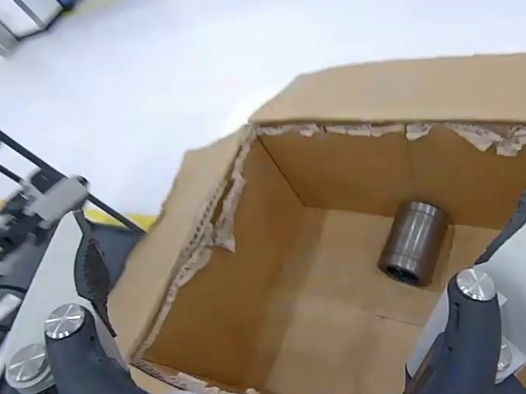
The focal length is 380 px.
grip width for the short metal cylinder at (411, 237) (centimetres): 5
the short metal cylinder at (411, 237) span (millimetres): 84
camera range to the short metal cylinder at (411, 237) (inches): 14
